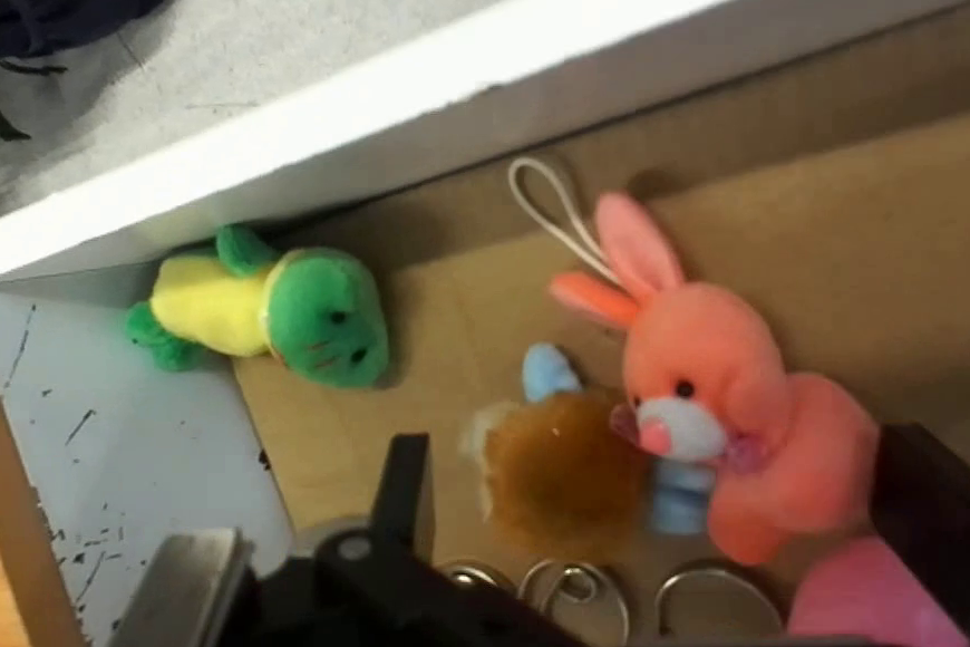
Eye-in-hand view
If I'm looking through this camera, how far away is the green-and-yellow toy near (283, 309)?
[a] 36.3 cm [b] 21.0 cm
[b]
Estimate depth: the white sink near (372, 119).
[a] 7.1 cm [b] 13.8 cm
[b]
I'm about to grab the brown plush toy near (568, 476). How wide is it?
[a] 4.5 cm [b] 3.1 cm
[a]
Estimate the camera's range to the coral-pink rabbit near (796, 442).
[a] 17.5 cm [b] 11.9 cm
[a]
